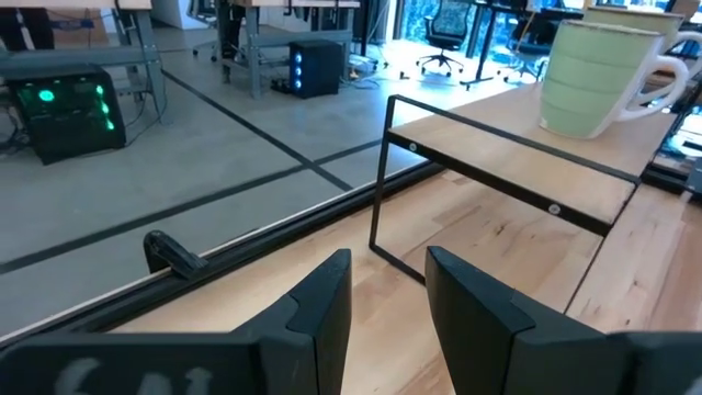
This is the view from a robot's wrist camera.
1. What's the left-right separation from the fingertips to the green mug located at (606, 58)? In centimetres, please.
right 21.8 cm
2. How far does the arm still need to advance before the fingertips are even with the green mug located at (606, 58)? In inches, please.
9.9 in
